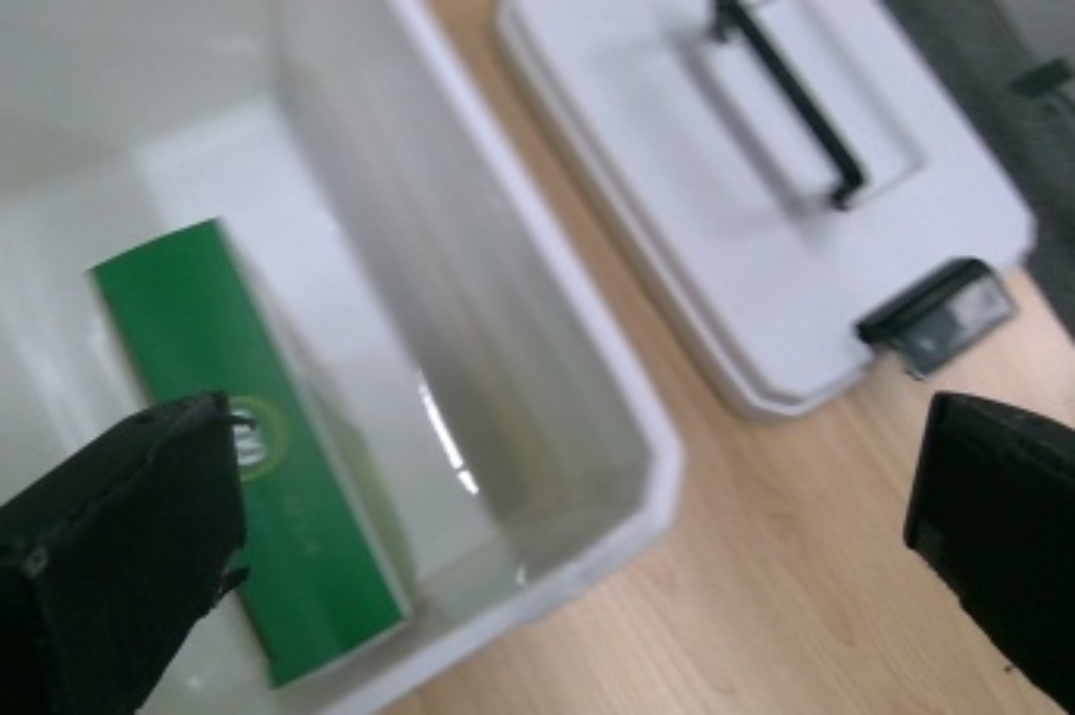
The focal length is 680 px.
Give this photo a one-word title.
Container

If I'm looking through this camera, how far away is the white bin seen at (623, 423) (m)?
0.169 m

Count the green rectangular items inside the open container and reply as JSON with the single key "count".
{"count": 1}

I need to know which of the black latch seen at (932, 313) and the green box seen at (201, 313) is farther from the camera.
the black latch

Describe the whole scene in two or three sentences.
An open white container sits on a light wood-grain surface with a flat green rectangular item inside it. Beside the container is a white lid with a black handle and a dark latch. Two black gripper fingers reach in from the left and right edges of the photo.

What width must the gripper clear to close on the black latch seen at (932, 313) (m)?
0.033 m

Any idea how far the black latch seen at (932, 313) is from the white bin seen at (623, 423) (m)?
0.198 m

